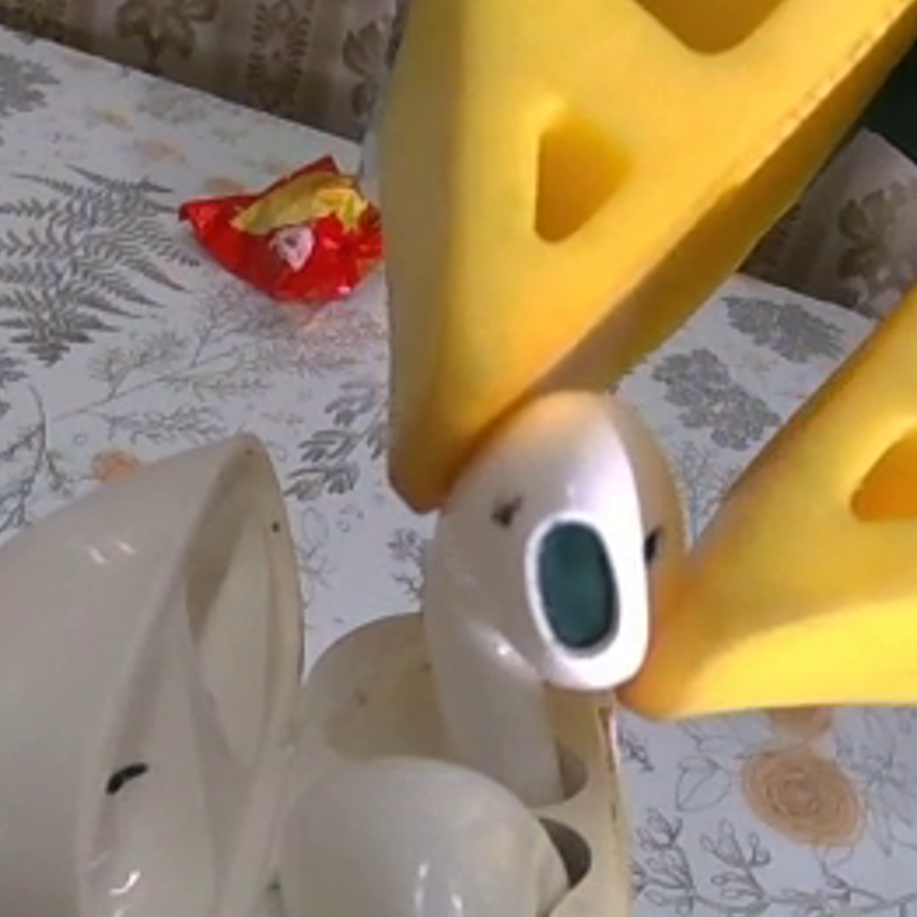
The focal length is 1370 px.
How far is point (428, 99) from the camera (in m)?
0.07
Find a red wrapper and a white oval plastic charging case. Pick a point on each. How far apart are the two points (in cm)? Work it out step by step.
Red wrapper: at (295, 236), depth ≈ 54.8 cm
White oval plastic charging case: at (103, 740), depth ≈ 6.2 cm
Gap in the image plane ≈ 14.6 cm
Depth gap = 54.8 - 6.2 = 48.6 cm
Total distance = √(gap in the image plane² + depth gap²) = √(14.6² + 48.6²) = 50.7 cm
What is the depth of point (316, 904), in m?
0.06
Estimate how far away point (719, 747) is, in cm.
43.4
